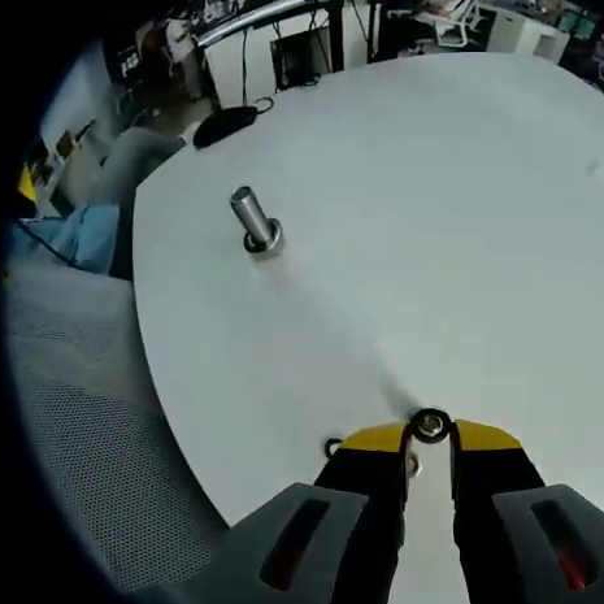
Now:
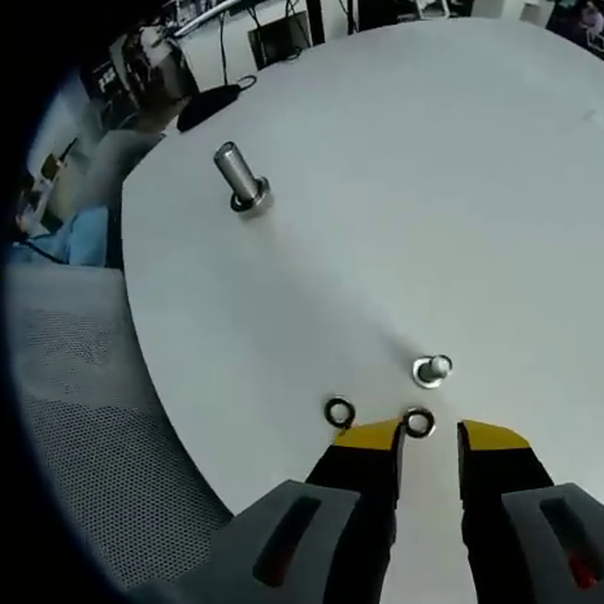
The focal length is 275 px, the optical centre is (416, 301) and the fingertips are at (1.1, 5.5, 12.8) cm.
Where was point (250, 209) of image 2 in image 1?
[262, 251]
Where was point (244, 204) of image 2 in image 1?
[258, 246]
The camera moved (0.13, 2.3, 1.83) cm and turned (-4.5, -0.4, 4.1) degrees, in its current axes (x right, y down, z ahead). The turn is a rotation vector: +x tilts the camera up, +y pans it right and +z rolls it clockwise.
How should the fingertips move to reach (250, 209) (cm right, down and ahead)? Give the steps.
In image 1: (262, 251)
Lens distortion: too large to triangulate
Estimated depth ≈ 17.1 cm
Right of the camera ≈ -12.6 cm
Down from the camera ≈ -6.9 cm
Offset = (right, down, depth) - fingertips = (-12.6, -6.9, 17.1) - (1.1, 5.5, 12.8) = (-13.7, -12.4, 4.3) cm
Would the fingertips close on that exact spot? no
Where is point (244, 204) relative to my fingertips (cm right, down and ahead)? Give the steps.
In image 1: (258, 246)
Lens distortion: too large to triangulate
Estimated depth ≈ 17.1 cm
Right of the camera ≈ -13.2 cm
Down from the camera ≈ -7.4 cm
Offset = (right, down, depth) - fingertips = (-13.2, -7.4, 17.1) - (1.1, 5.5, 12.8) = (-14.3, -12.9, 4.3) cm
Would the fingertips close on that exact spot? no
